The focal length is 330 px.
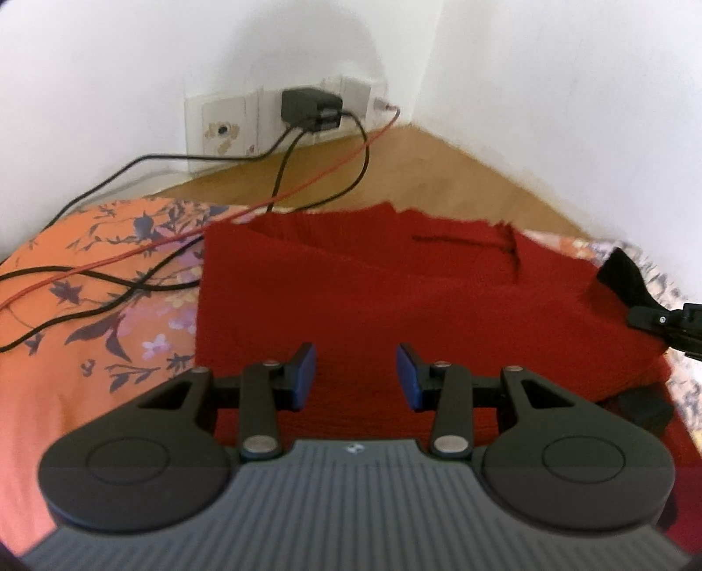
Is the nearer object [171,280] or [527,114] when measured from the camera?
[171,280]

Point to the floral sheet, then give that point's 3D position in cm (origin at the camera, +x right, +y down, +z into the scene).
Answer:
[88,316], at (-20.0, 3.1, 17.9)

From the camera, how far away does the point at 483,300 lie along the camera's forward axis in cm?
23.0

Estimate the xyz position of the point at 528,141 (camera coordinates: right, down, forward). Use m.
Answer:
(0.271, -0.216, 0.449)

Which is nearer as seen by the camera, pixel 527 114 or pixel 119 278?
pixel 119 278

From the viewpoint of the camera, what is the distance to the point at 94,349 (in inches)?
6.56

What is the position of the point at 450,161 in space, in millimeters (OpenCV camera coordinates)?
(146, -182, 494)

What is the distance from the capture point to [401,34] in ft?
1.337

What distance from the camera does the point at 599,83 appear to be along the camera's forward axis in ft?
1.048

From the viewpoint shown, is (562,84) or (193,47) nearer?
(193,47)

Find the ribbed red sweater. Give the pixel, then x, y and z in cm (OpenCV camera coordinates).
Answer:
(373, 299), at (0.9, 1.6, 21.2)

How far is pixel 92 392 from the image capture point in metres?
0.148

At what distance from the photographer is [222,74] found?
0.277m

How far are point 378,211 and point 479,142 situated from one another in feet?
1.077

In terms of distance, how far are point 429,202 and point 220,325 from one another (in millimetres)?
295

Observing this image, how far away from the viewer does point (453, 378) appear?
0.093 meters

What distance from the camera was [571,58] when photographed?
32.9 cm

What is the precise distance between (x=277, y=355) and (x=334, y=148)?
0.354 meters

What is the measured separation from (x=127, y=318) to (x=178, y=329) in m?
0.043
